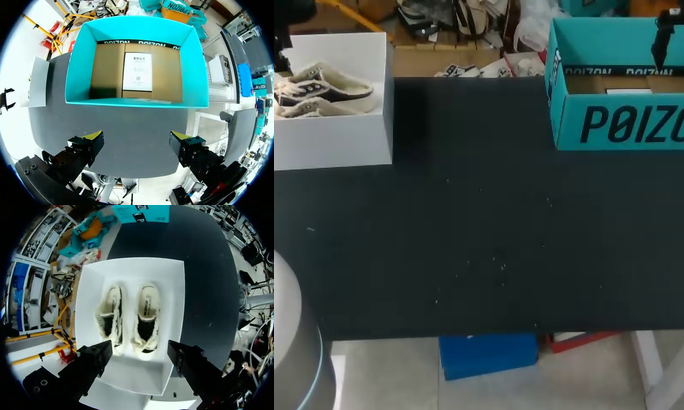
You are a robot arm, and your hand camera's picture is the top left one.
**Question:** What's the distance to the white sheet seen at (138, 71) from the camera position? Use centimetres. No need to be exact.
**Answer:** 35cm

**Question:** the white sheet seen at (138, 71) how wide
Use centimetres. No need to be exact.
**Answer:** 11cm

